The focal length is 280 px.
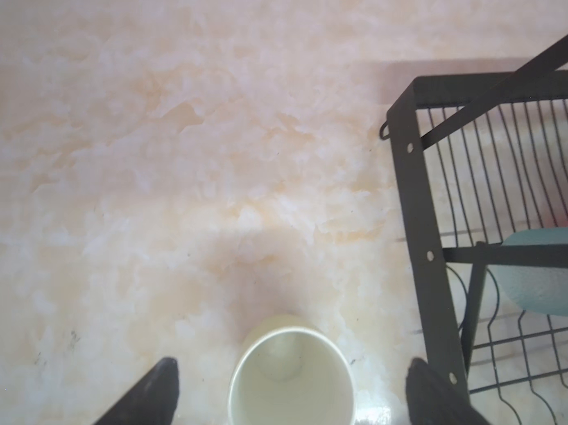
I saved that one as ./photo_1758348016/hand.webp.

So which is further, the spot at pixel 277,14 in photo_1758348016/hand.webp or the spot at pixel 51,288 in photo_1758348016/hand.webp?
spot at pixel 277,14 in photo_1758348016/hand.webp

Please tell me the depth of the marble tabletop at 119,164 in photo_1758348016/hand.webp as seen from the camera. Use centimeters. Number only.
28.6

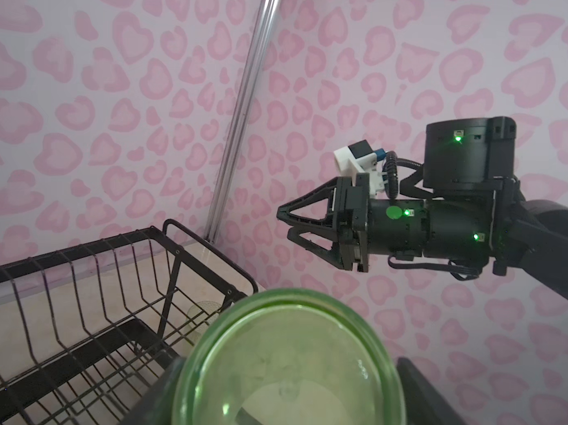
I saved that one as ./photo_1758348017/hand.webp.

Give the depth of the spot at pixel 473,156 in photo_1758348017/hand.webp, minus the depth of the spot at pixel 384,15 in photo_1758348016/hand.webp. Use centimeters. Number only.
-11.1

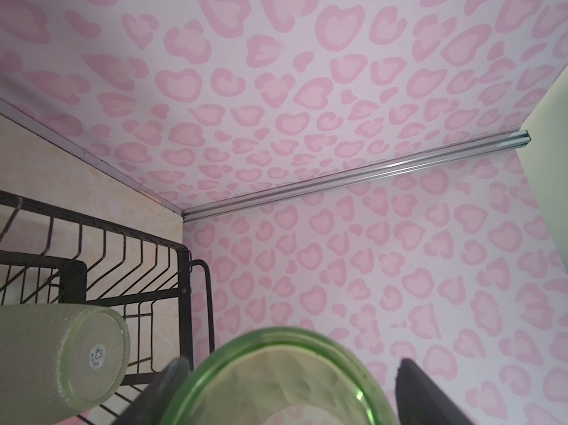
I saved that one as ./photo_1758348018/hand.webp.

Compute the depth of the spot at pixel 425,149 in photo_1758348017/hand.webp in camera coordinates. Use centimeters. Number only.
26.8

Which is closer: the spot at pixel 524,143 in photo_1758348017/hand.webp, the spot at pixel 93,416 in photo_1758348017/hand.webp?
spot at pixel 93,416 in photo_1758348017/hand.webp

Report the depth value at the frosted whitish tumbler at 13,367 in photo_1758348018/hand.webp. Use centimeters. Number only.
14.5

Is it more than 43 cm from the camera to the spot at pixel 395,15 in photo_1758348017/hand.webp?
Yes.

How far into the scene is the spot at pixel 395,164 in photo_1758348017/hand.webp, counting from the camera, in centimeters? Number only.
29.2

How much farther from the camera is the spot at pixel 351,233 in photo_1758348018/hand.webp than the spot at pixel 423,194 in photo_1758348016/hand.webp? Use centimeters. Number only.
50.8

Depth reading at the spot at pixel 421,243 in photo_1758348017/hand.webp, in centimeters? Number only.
26.5

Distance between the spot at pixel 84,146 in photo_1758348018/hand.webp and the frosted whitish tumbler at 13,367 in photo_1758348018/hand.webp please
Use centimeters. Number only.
52.7

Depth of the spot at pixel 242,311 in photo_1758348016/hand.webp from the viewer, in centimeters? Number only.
27.3

